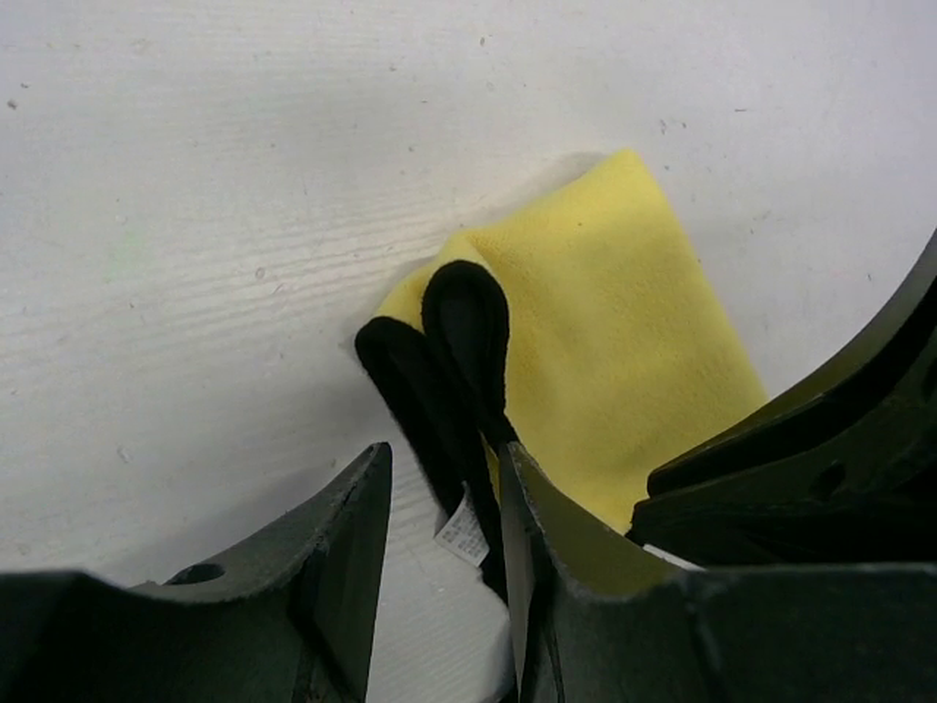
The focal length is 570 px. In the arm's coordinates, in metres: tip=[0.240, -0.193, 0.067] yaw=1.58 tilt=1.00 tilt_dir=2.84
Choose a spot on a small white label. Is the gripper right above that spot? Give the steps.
Small white label: pixel (460, 535)
Going straight down, the gripper lands at: (377, 437)
Error right in the picture ≈ 0.032 m
Error up in the picture ≈ -0.036 m
Picture right, in the arm's axes = (cos(yaw), sin(yaw)) = (cos(1.58), sin(1.58)) = (-0.009, 1.000)
Picture up, in the arm's axes = (-sin(yaw), cos(yaw)) = (-1.000, -0.009)
Move = error right × picture right + error up × picture up = 0.032 × (-0.009, 1.000) + (-0.036) × (-1.000, -0.009) = (0.036, 0.032) m
Goal = tip + move = (0.240, -0.193) + (0.036, 0.032) = (0.276, -0.161) m
Length of the move = √(0.036² + 0.032²) = 0.048 m
Lined up (within 0.02 m)? 0.048 ≥ 0.02, so no
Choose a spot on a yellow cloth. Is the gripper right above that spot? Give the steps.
Yellow cloth: pixel (630, 369)
Going straight down, the gripper lands at: (377, 437)
Error right in the picture ≈ 0.102 m
Error up in the picture ≈ 0.026 m
Picture right, in the arm's axes = (cos(yaw), sin(yaw)) = (cos(1.58), sin(1.58)) = (-0.009, 1.000)
Picture up, in the arm's axes = (-sin(yaw), cos(yaw)) = (-1.000, -0.009)
Move = error right × picture right + error up × picture up = 0.102 × (-0.009, 1.000) + 0.026 × (-1.000, -0.009) = (-0.027, 0.102) m
Goal = tip + move = (0.240, -0.193) + (-0.027, 0.102) = (0.213, -0.091) m
Length of the move = √((-0.027)² + 0.102²) = 0.106 m
Lined up (within 0.02 m)? 0.106 ≥ 0.02, so no
